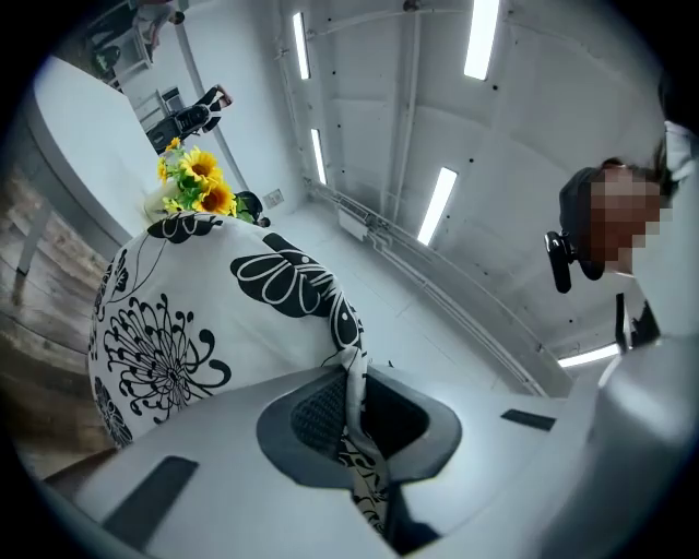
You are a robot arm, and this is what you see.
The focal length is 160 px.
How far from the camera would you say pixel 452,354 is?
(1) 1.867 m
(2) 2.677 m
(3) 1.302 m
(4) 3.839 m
(2)
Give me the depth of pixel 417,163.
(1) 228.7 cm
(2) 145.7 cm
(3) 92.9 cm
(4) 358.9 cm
(1)
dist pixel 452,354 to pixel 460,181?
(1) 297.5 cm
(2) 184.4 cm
(1)
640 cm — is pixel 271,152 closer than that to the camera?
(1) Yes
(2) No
(1)
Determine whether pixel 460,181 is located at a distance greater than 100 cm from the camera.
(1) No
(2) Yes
(2)
